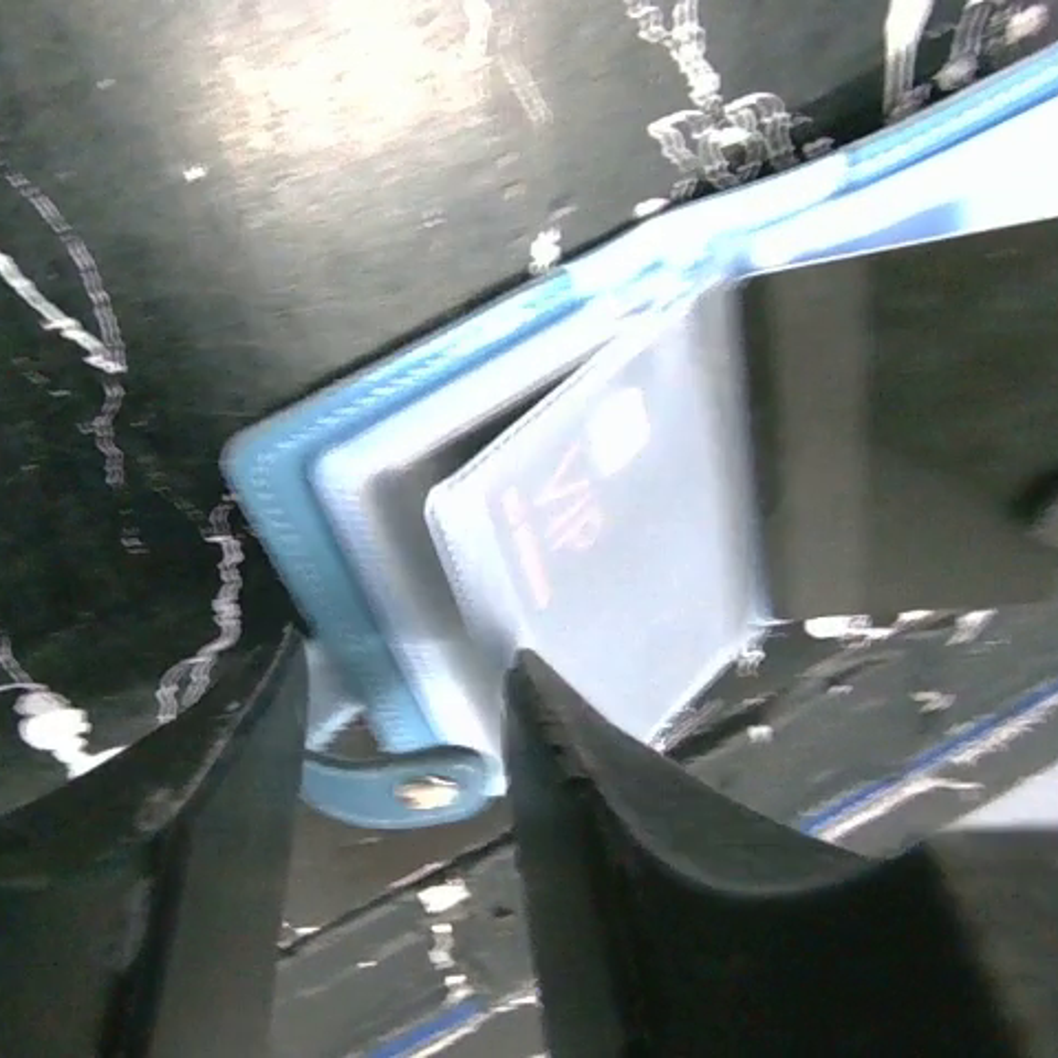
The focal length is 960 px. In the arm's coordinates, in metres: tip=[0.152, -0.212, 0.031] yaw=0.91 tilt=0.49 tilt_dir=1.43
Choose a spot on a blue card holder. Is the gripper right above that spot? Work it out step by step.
Blue card holder: at (1023, 153)
Going straight down, the gripper lands at: (378, 622)
Offset right in the picture ~ 0.118 m
Offset up in the picture ~ 0.061 m
Picture right, in the arm's axes = (cos(yaw), sin(yaw)) = (cos(0.91), sin(0.91)) = (0.614, 0.790)
Picture up, in the arm's axes = (-sin(yaw), cos(yaw)) = (-0.790, 0.614)
Move = offset right * picture right + offset up * picture up = 0.118 * (0.614, 0.790) + 0.061 * (-0.790, 0.614) = (0.024, 0.131) m
Goal = tip + move = (0.152, -0.212) + (0.024, 0.131) = (0.176, -0.081) m
Distance to move = sqrt(0.024**2 + 0.131**2) = 0.133 m
Lined up (within 0.02 m)? 0.133 >= 0.02, so no
